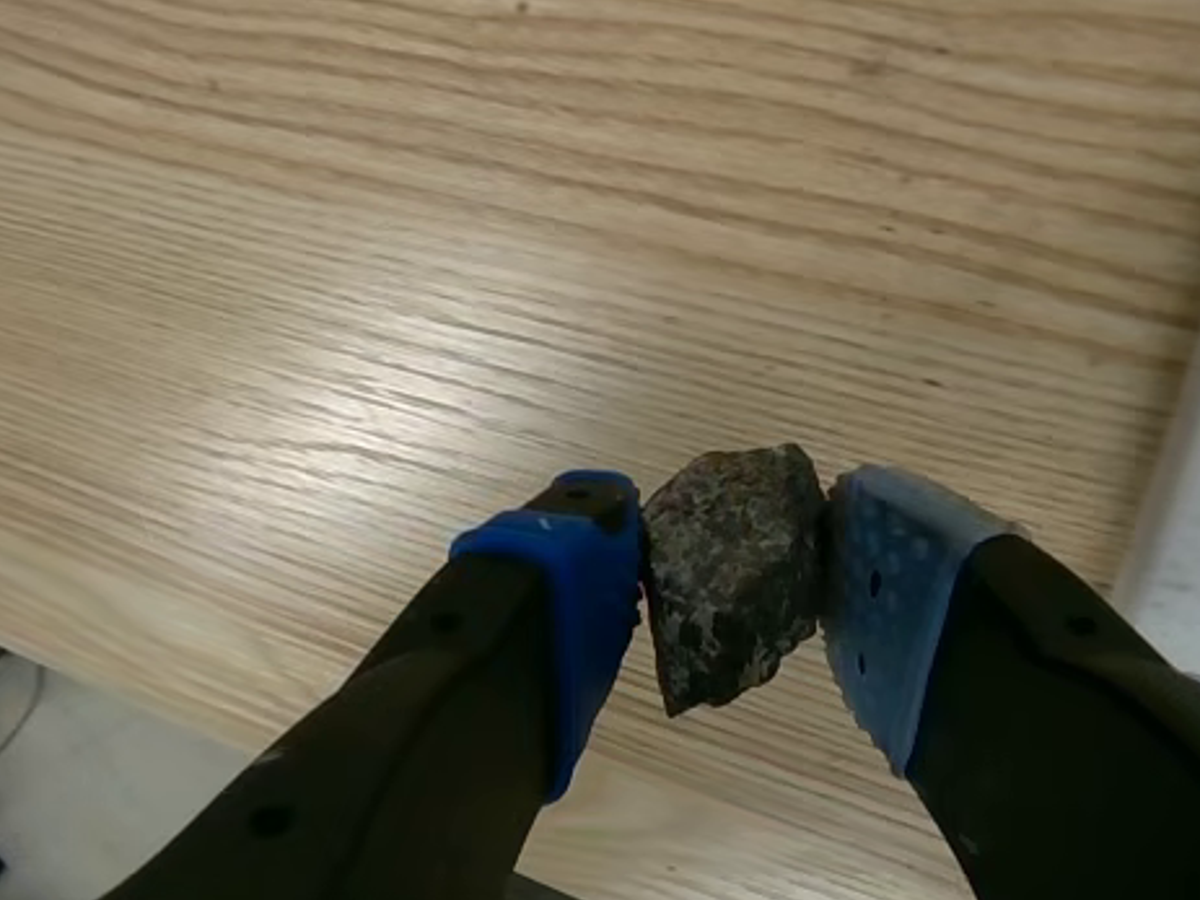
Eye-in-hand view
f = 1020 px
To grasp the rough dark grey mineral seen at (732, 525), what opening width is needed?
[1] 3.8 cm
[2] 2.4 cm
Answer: [2]
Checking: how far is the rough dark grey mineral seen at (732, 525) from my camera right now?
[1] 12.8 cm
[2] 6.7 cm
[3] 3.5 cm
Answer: [1]
